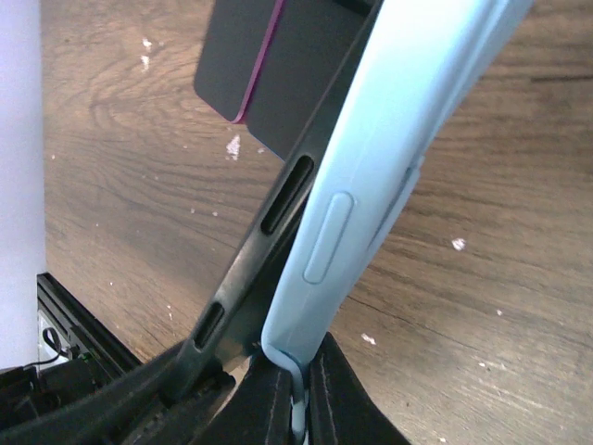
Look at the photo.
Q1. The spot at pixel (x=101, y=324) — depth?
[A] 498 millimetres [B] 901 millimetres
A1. A

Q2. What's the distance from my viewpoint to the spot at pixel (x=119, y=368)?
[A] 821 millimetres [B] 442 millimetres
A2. B

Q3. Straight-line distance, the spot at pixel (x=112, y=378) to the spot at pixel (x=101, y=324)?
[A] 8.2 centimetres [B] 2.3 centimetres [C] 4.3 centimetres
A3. A

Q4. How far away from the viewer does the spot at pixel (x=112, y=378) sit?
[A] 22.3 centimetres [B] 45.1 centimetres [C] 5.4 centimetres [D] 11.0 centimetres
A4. B

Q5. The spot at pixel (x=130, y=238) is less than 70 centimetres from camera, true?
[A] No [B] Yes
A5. B

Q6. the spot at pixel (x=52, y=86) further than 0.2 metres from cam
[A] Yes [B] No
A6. A

